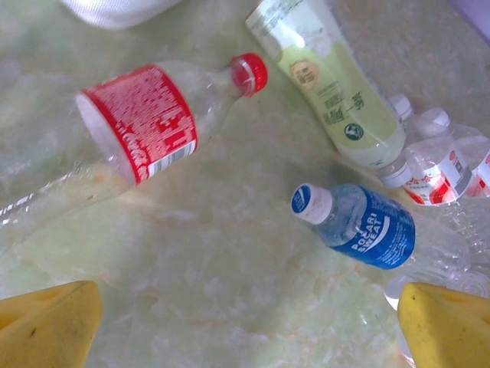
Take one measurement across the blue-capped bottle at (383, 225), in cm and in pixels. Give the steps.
True size ≈ 6.1 cm
Endpoints: (367, 264), (393, 201)
Apparent size = √((393 - 367)² + (264 - 201)²) = 68 px
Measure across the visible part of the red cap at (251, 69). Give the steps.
True size ≈ 2.9 cm
Endpoints: (245, 54), (259, 90)
Apparent size = √((259 - 245)² + (90 - 54)²) = 39 px
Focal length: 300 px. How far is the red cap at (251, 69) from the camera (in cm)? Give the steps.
Depth = focal length × true size / apparent size = 300 × 2.9 / 39 = 22.3 cm
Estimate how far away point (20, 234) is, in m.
0.181
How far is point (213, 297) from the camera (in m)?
0.236
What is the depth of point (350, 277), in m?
0.309
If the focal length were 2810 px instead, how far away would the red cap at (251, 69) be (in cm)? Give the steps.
Depth = focal length × true size / apparent size = 2810 × 2.9 / 39 = 208.9 cm
